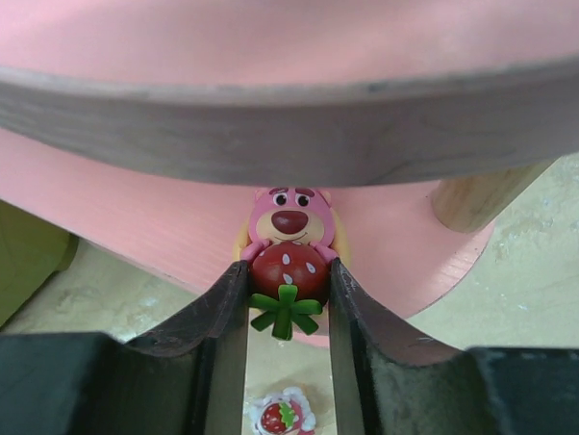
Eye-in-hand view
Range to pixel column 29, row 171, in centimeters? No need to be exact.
22 centimeters
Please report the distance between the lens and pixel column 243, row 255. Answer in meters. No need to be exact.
0.14 meters
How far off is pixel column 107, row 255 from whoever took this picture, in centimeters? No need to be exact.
41 centimeters
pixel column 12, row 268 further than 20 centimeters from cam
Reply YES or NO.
YES
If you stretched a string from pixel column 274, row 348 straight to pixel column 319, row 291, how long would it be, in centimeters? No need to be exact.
25 centimeters
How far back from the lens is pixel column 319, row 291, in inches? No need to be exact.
5 inches
